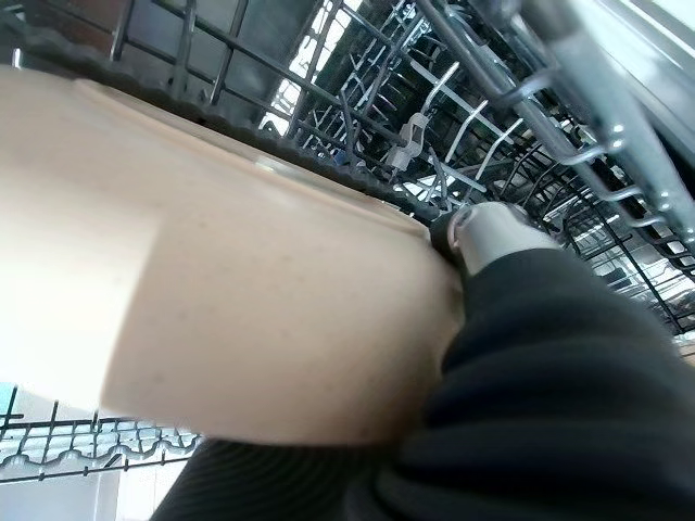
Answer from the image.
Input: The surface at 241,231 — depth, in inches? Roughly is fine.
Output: 3 inches.
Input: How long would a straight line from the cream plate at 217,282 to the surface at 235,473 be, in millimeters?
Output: 35 millimeters.
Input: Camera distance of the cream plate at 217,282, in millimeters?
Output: 63 millimeters.
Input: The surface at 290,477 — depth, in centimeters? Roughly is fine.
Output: 6 centimeters.
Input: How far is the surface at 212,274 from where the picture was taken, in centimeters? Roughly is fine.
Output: 6 centimeters.
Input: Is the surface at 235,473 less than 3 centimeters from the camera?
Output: No.
